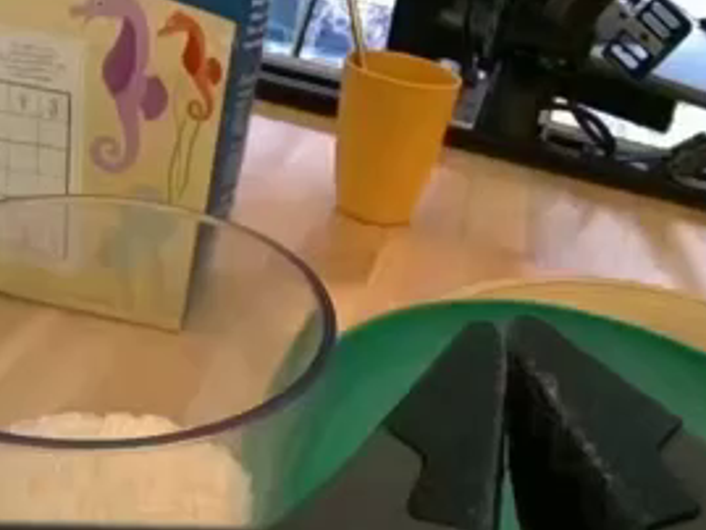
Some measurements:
the point at 492,30 ↔ the point at 216,400 distance (metres): 0.58
far object the point at 618,208 vs the point at 578,392: point at 618,208
depth to the point at 300,85 (metres): 0.79
camera-to-point at 216,400 distance (metres): 0.21
estimated depth of the point at 492,30 (metres): 0.72
farther from camera (the point at 203,22 vs the point at 586,376): point at 203,22
